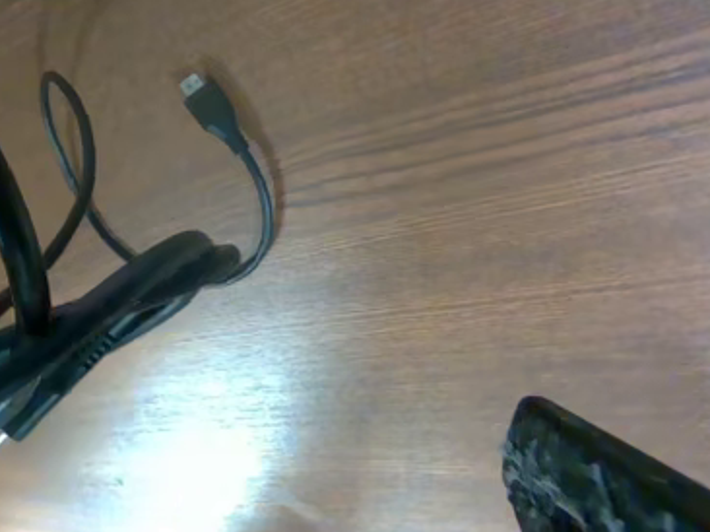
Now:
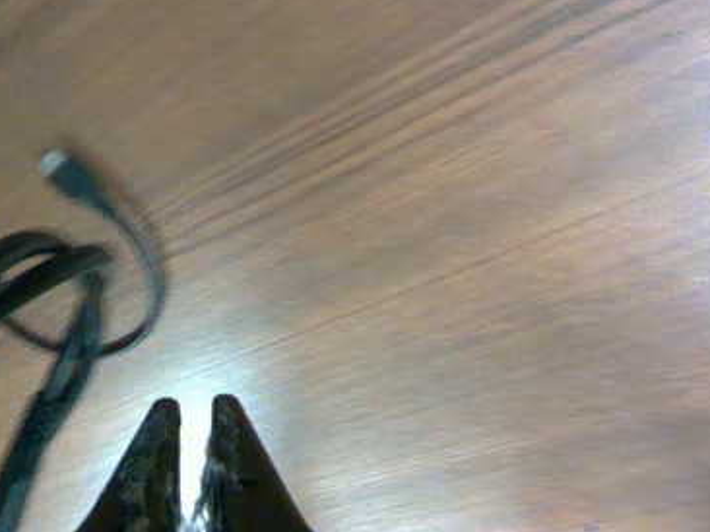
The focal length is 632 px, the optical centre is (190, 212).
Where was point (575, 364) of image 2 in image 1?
[699, 414]
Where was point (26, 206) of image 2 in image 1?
[150, 125]
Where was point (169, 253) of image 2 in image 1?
[288, 203]
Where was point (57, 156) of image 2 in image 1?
[196, 81]
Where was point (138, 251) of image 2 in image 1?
[256, 193]
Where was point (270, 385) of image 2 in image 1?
[357, 355]
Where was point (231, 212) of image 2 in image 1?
[365, 176]
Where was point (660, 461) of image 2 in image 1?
out of view
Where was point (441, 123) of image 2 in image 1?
[628, 131]
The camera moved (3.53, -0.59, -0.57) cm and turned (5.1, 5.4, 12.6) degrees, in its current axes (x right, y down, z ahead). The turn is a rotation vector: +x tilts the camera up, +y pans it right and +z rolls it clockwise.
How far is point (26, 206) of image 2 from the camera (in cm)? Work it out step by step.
Match in image 1: (150, 125)
Lens distortion: small
With the camera's turn undone = (150, 125) rotated by (-5.1, -5.4, -12.6) degrees = (79, 198)
Disparity in x = 79 - 26 = 53 px
Pixels from centre = 79 - 190 = -111 px
Depth = (focal length * move right - pixels from centre * move ahead) / disparity = (632 * 3.53 - (-111) * (-0.57)) / 53 = (2230.96 - 63.27) / 53 = 2167.69 / 53 = 40.9 cm
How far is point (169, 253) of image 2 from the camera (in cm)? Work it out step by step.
Match in image 1: (288, 203)
Lens distortion: small
With the camera's turn undone = (288, 203) rotated by (-5.1, -5.4, -12.6) degrees = (230, 244)
Disparity in x = 230 - 169 = 61 px
Pixels from centre = 230 - 190 = 40 px
Depth = (focal length * move right - pixels from centre * move ahead) / disparity = (632 * 3.53 - 40 * (-0.57)) / 61 = (2230.96 - (-22.8)) / 61 = 2253.76 / 61 = 36.9 cm
